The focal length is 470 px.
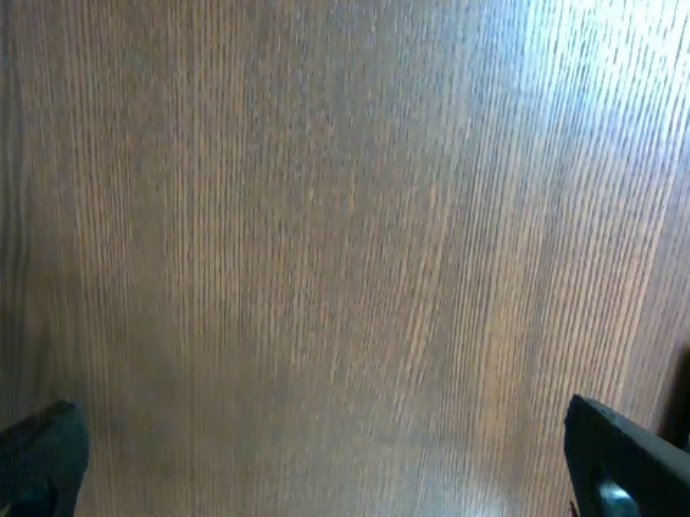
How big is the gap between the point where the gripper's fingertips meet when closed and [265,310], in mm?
137

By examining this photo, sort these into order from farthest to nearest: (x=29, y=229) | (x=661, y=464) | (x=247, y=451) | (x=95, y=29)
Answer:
(x=247, y=451)
(x=29, y=229)
(x=95, y=29)
(x=661, y=464)

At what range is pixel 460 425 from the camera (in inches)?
9.60

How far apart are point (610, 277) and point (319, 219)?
5.38 inches

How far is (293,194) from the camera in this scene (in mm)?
213

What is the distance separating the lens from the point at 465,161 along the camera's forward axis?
0.688 feet

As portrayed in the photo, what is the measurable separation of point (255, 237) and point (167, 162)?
0.053 metres

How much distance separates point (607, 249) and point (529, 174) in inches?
2.00

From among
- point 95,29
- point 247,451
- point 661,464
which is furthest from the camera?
point 247,451

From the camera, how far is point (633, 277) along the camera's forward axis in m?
0.224

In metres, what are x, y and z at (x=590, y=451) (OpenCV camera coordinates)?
(0.045, 0.036, 0.090)

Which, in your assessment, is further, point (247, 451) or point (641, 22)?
point (247, 451)

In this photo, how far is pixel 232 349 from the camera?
0.232m

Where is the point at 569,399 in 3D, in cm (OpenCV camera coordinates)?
(11.1, 7.0, 24.1)

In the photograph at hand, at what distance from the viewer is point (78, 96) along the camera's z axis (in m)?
0.200

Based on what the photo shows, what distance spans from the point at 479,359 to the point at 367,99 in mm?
135

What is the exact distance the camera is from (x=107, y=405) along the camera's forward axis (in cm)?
24.0

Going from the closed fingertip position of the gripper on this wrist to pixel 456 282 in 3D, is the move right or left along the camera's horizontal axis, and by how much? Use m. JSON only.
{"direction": "right", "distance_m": 0.060}

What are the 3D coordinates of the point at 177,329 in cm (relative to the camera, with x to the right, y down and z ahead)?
(-8.5, 3.6, 22.9)

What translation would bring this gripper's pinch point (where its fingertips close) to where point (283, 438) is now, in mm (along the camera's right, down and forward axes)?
(-25, 61, 151)

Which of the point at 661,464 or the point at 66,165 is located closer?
the point at 661,464

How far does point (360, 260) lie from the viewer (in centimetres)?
22.1

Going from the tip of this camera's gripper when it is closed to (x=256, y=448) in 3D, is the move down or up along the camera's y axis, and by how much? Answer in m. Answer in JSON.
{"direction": "down", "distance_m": 0.068}

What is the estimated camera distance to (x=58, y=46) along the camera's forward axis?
0.639 ft

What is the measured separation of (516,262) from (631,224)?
5.2 cm

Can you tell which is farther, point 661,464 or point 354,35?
point 354,35
